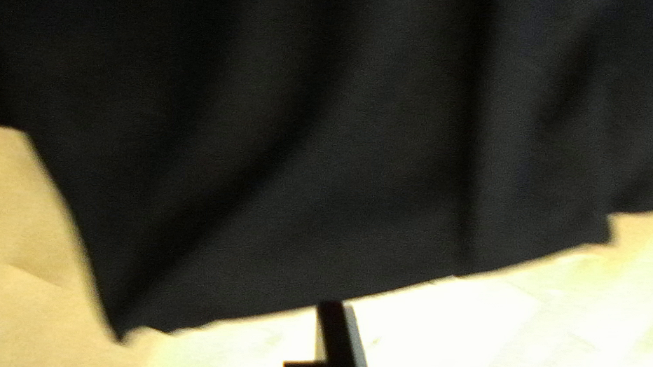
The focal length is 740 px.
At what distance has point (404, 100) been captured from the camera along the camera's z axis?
217mm

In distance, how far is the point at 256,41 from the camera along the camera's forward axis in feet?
0.682

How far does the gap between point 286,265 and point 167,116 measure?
0.062 m

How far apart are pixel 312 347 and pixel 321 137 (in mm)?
195

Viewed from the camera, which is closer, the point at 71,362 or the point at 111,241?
the point at 111,241

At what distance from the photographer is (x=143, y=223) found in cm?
22.8

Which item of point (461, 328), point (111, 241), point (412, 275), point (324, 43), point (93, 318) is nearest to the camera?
point (324, 43)

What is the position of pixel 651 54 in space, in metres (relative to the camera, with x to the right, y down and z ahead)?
(0.094, -0.037, 0.232)

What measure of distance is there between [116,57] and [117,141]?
2.4 cm

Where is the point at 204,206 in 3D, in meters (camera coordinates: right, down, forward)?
(-0.038, 0.007, 0.225)

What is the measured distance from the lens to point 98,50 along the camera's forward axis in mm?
213

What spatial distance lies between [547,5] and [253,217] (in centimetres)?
10.2

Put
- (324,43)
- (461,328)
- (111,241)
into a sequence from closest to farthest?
1. (324,43)
2. (111,241)
3. (461,328)

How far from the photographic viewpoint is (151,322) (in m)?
0.239

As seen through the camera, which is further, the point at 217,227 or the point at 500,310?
the point at 500,310

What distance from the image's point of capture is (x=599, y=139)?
0.763 feet

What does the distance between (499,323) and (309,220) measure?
0.690 feet

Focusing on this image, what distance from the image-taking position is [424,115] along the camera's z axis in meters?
0.221

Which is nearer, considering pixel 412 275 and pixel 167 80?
pixel 167 80

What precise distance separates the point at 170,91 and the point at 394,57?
0.210 feet

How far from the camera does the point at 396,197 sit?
9.21 inches

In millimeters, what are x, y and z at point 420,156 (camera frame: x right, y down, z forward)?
(28, -8, 227)

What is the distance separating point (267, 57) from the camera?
20.9 cm
